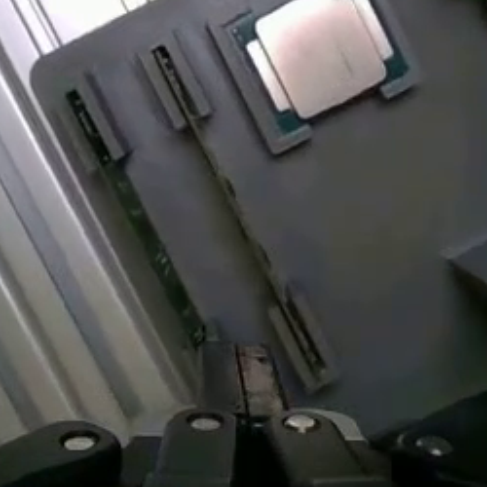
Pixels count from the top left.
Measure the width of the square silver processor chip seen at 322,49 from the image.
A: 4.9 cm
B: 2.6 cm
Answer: A: 4.9 cm
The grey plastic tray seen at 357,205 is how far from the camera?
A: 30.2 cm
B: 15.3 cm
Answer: A: 30.2 cm
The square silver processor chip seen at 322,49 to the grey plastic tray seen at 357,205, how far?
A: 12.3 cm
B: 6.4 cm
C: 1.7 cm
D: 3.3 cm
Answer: B: 6.4 cm
